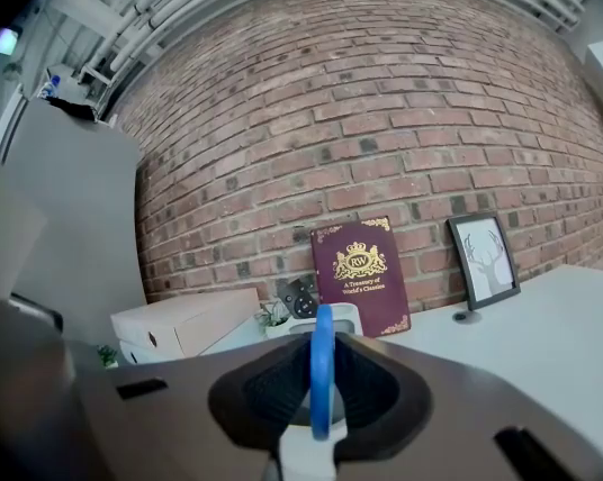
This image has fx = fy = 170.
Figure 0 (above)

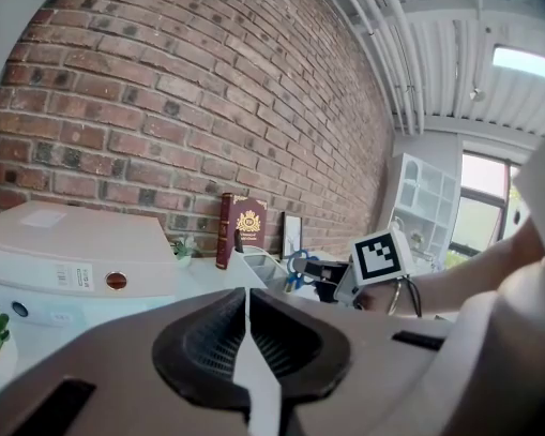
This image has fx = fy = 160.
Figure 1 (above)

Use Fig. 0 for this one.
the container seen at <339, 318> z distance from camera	19.5 cm
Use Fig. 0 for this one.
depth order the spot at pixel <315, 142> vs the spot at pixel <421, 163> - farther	the spot at pixel <315, 142>
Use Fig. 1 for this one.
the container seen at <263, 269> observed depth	38.5 cm
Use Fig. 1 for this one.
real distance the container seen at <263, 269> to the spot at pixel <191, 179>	31.0 cm
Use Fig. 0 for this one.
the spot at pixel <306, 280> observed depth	39.9 cm
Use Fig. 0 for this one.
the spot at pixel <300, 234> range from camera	40.3 cm
